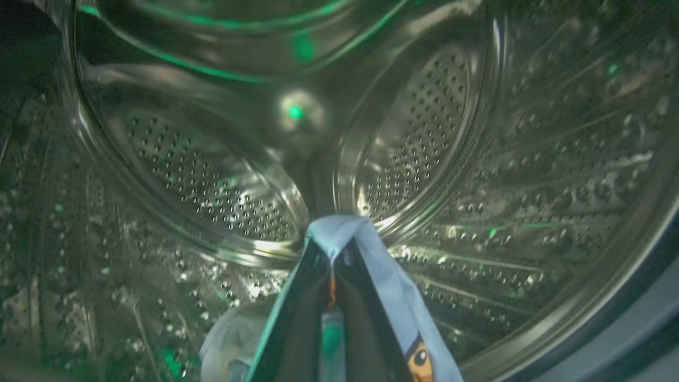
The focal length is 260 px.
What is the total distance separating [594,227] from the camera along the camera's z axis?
0.22m

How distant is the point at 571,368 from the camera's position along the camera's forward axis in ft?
0.46

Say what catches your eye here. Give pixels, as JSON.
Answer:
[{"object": "perforated steel drum", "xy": [211, 180]}]

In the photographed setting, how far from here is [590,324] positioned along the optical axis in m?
0.14

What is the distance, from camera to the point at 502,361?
0.557 feet

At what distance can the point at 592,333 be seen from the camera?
139 mm
